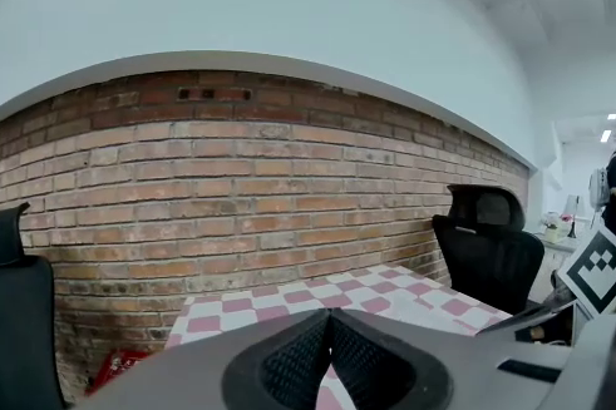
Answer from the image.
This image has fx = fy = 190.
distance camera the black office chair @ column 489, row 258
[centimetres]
Somewhere near 56.3 centimeters.
